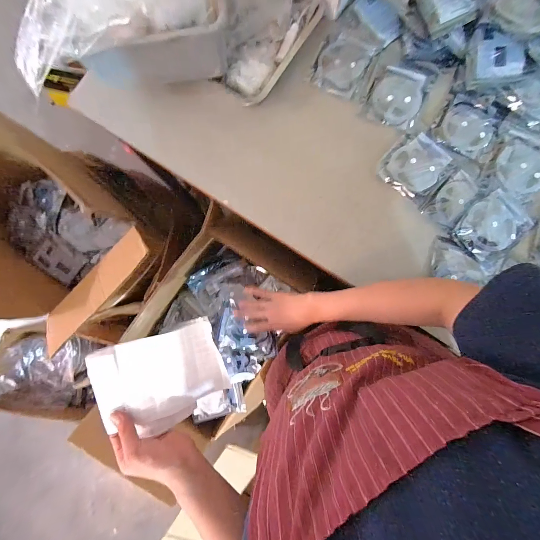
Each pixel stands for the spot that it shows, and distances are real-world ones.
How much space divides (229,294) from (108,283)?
0.277m

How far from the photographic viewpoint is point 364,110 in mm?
572

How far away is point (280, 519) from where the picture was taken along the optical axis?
8.16 inches

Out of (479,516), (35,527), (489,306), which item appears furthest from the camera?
(35,527)

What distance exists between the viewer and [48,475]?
59.46 inches

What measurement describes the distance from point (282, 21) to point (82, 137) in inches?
51.71

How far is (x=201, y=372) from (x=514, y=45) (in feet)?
2.712

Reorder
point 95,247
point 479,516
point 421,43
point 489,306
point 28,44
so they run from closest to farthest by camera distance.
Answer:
1. point 479,516
2. point 489,306
3. point 28,44
4. point 421,43
5. point 95,247

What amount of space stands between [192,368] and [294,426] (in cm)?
20.1

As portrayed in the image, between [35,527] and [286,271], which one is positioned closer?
[286,271]

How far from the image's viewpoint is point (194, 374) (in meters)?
0.421

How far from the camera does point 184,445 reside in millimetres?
378

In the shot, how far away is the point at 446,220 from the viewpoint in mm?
525

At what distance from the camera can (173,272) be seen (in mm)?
594

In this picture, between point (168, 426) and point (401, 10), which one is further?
point (401, 10)

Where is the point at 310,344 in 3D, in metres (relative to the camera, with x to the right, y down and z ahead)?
(0.077, 0.140, 0.504)

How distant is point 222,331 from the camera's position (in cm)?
67.6

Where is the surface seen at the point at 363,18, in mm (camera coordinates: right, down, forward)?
(206, -552, 588)

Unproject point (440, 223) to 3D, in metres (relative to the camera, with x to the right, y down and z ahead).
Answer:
(0.338, -0.091, 0.529)

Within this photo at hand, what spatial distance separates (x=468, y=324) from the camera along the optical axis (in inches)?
12.51

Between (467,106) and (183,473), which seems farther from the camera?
(467,106)

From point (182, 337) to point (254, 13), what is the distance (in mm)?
654

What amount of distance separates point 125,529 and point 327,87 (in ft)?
6.560
